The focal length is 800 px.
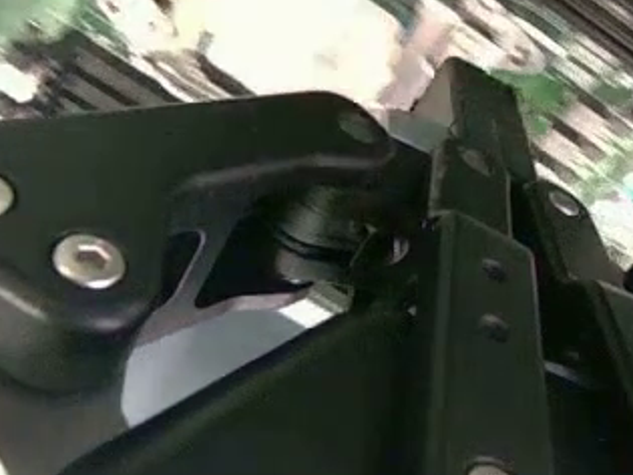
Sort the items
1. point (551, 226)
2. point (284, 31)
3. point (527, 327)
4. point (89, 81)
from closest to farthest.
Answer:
point (527, 327) < point (551, 226) < point (284, 31) < point (89, 81)

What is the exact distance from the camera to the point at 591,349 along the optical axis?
0.304 feet

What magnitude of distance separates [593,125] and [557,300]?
0.341 ft

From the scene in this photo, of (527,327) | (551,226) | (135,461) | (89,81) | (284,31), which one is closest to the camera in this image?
(135,461)

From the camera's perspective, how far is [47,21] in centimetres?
23.1

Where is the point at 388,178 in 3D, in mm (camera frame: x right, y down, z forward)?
(10, -8, 112)

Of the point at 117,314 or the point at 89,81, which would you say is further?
the point at 89,81

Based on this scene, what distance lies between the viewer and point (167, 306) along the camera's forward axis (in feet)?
0.32

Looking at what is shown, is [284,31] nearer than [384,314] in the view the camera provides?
No

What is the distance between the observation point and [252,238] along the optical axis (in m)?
0.11

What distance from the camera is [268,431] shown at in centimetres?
7.0

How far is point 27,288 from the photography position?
0.07 meters

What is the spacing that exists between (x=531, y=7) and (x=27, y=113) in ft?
0.49

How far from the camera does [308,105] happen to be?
0.358 feet

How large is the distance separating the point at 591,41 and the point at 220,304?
0.402ft

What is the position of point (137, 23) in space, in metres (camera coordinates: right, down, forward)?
(-0.048, -0.058, 0.216)

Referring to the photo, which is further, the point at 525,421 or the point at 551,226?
the point at 551,226

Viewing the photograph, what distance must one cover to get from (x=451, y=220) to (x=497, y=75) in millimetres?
111

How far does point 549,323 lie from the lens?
103 mm

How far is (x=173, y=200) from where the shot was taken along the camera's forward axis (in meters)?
0.09

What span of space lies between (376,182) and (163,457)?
0.182 ft

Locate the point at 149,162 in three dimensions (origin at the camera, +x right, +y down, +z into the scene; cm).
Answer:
(-1.8, -0.8, 8.8)
